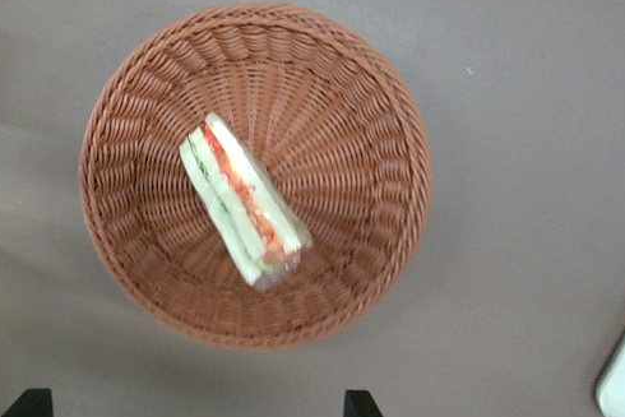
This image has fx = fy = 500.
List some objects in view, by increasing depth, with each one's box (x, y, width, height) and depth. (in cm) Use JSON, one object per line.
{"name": "wrapped sandwich", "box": [180, 113, 132, 178], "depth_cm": 36.2}
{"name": "brown wicker basket", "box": [80, 4, 350, 345], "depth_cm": 44.1}

